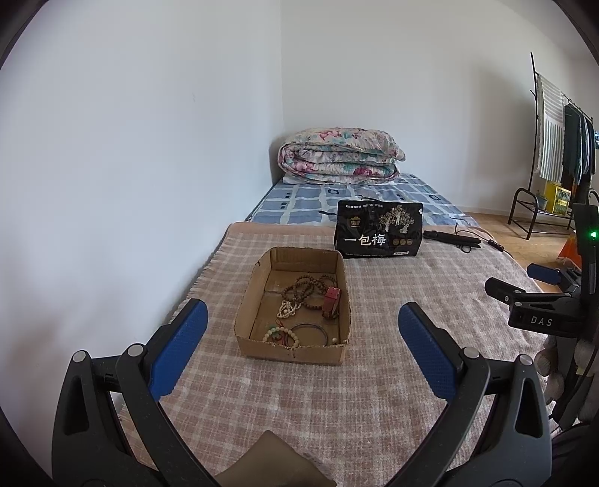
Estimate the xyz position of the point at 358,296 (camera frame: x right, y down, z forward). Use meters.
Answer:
(0.120, 0.126, 0.462)

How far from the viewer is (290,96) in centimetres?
152.4

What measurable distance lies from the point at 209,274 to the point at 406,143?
1713mm

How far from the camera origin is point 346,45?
1286mm

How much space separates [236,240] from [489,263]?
78.5 centimetres

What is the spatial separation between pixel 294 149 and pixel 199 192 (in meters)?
0.803

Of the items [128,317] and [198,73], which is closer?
[128,317]

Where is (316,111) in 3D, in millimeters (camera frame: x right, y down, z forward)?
(122, -943, 1560)

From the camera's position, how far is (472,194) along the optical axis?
1.693 metres

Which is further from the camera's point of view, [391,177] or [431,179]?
[431,179]

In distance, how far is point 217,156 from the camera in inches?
25.04

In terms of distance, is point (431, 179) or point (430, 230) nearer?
point (430, 230)

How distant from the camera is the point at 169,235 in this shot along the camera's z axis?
0.432m

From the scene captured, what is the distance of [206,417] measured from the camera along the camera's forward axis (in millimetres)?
231

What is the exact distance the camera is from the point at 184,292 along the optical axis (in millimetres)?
483

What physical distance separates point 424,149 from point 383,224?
146.2 centimetres

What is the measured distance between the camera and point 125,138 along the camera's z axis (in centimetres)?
27.5

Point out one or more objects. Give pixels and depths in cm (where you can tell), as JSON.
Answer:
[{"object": "shallow cardboard tray", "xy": [292, 350], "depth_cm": 29.3}, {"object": "folded floral quilt", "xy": [339, 156], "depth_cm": 125.5}, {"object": "clothes rack", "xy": [536, 118]}, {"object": "small red box", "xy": [331, 302], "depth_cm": 38.1}, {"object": "pink checked blanket", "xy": [374, 375], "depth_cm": 29.7}, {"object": "pale bead bracelet", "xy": [281, 334]}]
